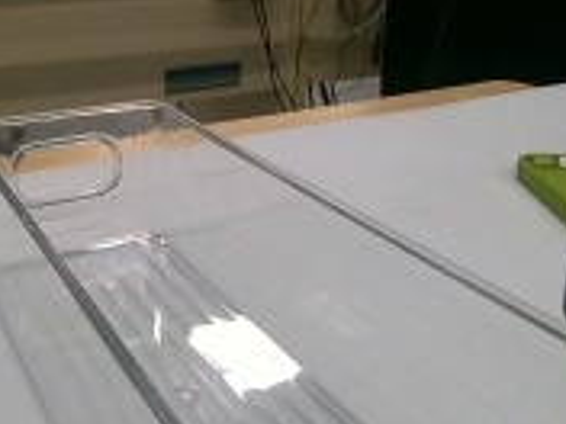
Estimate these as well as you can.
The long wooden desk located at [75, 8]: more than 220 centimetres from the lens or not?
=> nope
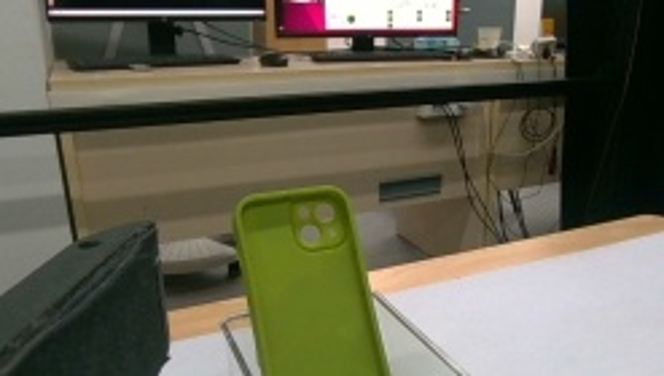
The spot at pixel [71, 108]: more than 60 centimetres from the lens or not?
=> yep
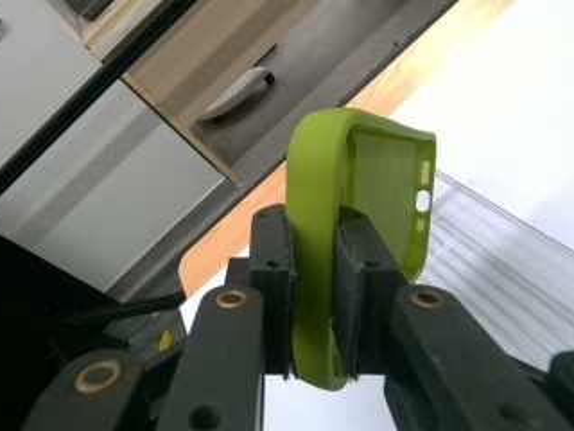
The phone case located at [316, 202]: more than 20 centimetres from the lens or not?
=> nope
